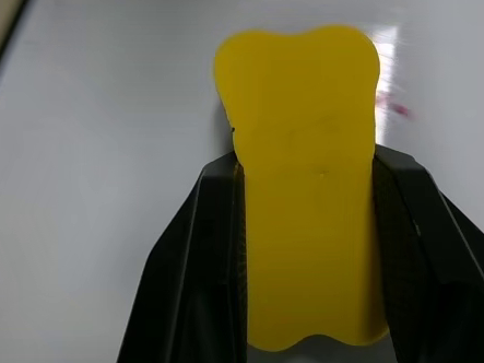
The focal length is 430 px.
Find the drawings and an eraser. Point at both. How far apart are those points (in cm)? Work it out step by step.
Drawings: pixel (396, 107), depth ≈ 11.3 cm
Eraser: pixel (307, 213), depth ≈ 8.5 cm
Gap across the image ≈ 3.4 cm
Depth gap = 11.3 - 8.5 = 2.8 cm
Total distance = sqrt(gap across the image^2 + depth gap^2) = sqrt(3.4^2 + 2.8^2) = 4.4 cm
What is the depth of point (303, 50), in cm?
9.2
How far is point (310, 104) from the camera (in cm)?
9.0
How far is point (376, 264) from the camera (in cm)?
8.3
